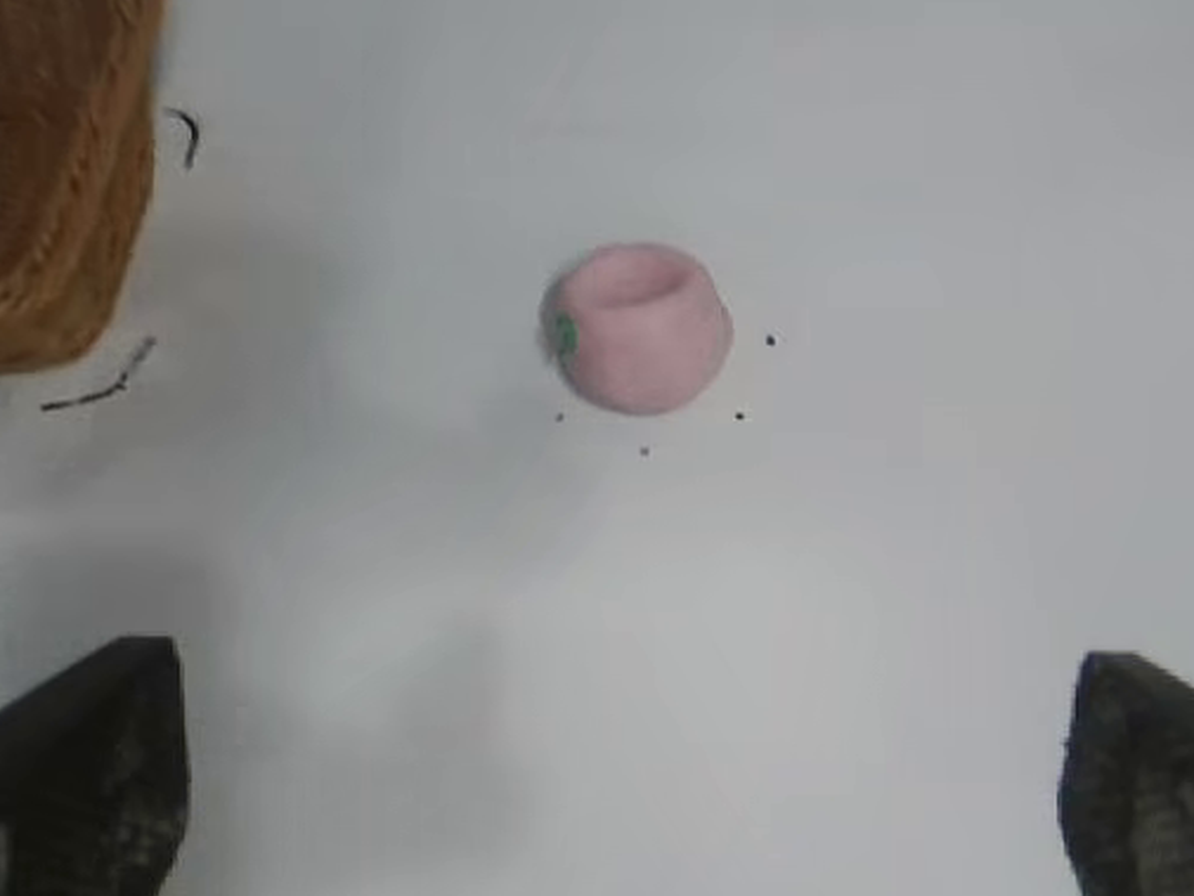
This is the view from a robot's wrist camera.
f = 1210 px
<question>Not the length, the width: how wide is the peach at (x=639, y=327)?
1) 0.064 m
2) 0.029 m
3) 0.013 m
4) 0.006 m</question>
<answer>1</answer>
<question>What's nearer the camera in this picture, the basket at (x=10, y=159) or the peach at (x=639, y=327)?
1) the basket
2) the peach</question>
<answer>2</answer>
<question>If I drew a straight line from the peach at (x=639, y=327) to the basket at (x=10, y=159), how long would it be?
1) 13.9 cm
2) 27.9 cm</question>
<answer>2</answer>
